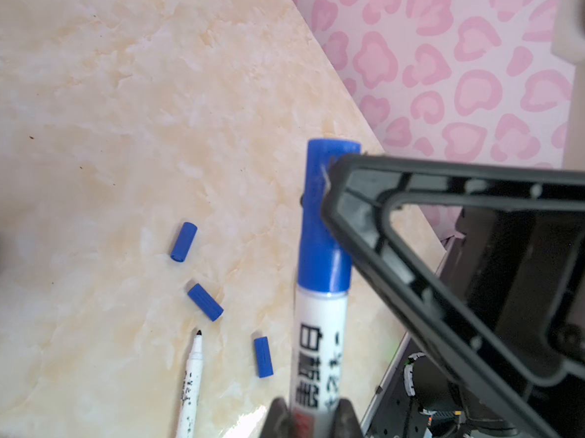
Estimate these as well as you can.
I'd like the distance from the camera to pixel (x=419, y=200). about 7.6 centimeters
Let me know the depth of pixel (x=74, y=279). about 26.3 centimeters
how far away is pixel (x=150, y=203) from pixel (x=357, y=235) about 28.8 centimeters
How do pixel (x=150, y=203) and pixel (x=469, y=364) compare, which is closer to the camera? pixel (x=469, y=364)
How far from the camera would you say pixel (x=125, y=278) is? about 28.4 centimeters
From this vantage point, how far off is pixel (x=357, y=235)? about 7.4 centimeters
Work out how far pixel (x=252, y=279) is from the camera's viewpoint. about 35.3 centimeters
